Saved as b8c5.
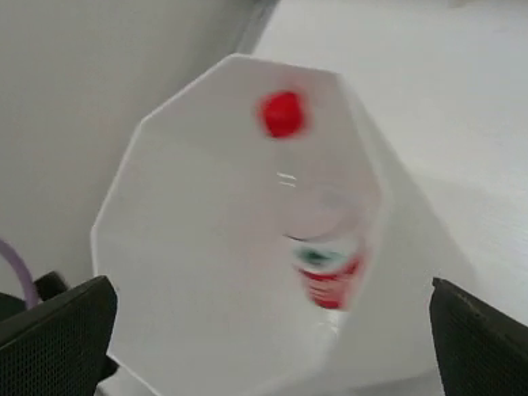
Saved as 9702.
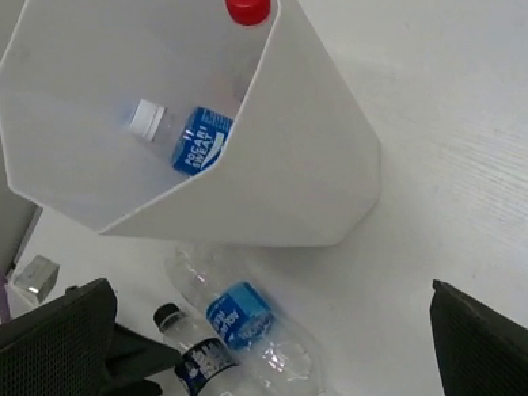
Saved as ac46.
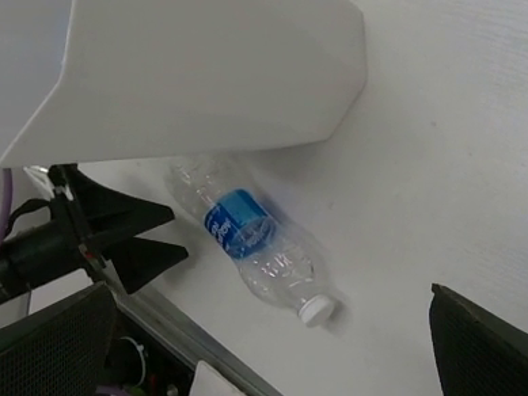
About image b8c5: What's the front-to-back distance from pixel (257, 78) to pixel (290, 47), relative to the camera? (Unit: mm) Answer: That's about 380 millimetres.
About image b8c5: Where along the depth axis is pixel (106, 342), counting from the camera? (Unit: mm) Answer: Looks like 147 millimetres.
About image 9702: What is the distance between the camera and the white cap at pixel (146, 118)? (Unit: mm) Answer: I'd say 459 millimetres.
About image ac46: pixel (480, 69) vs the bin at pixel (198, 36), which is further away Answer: The farther one is pixel (480, 69).
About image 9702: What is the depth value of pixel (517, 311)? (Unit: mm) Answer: I'd estimate 440 millimetres.
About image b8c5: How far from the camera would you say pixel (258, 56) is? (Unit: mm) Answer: Around 767 millimetres.
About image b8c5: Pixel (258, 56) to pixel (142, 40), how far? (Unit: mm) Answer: It's about 161 millimetres.
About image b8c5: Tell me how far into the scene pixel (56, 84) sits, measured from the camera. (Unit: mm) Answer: Somewhere near 684 millimetres.
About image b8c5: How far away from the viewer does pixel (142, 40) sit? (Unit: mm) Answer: Maybe 749 millimetres.
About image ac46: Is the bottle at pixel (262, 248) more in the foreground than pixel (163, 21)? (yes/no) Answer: No.
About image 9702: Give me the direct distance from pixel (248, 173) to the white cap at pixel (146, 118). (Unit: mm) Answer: Just about 188 millimetres.
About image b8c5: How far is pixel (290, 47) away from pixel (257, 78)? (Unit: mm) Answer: Around 403 millimetres, point to point.
